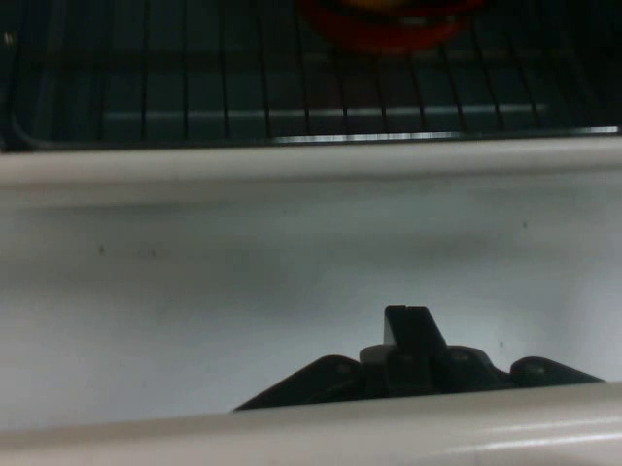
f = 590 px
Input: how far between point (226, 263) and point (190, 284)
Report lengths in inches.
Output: Approx. 1.0 in.
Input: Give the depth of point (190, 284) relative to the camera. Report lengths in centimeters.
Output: Approx. 33.8 cm.
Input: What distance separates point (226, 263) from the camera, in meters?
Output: Approx. 0.346 m.
